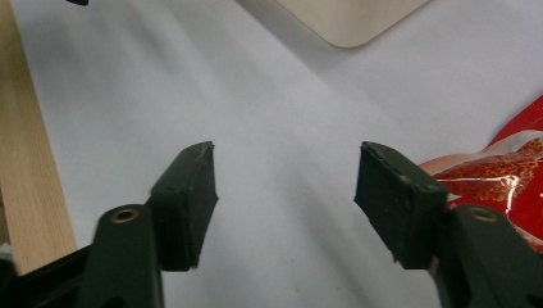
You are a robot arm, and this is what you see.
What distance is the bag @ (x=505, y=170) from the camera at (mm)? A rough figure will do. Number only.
125

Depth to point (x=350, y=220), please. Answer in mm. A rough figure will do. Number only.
143

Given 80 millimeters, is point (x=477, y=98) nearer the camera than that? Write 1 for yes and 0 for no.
0

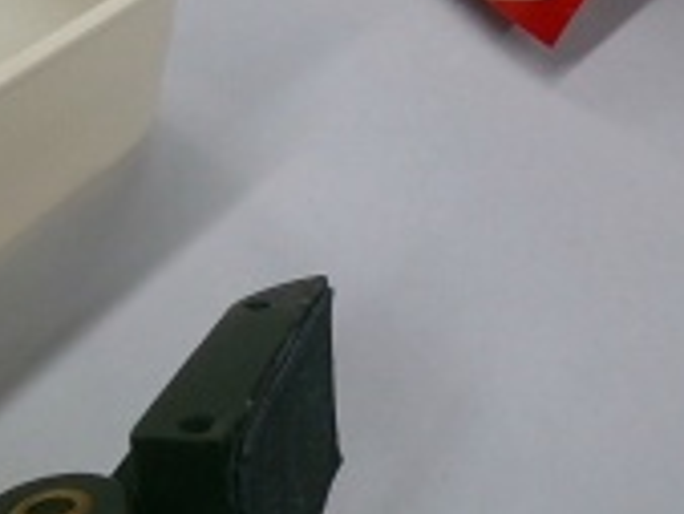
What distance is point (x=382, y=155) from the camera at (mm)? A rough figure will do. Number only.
209

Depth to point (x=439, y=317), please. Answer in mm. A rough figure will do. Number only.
187

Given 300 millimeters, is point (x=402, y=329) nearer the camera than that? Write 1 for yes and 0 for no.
1

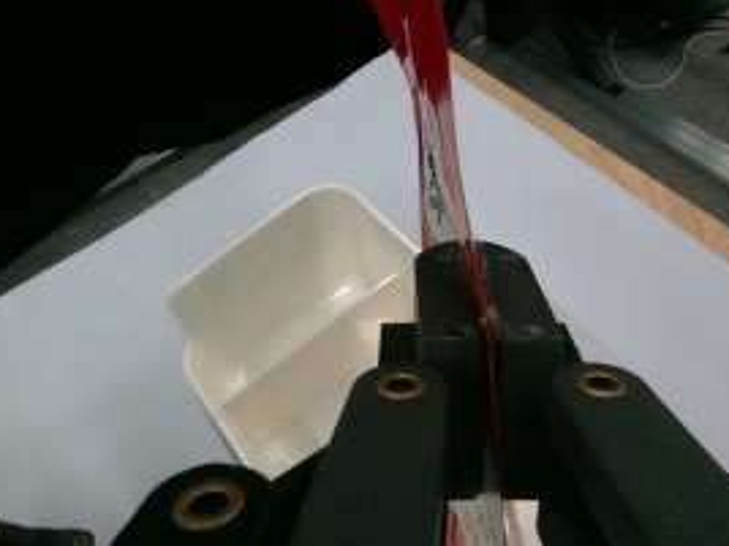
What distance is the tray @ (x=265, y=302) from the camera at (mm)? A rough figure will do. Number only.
387

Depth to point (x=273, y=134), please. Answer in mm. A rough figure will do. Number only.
539

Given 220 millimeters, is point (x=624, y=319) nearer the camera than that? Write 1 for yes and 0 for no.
0

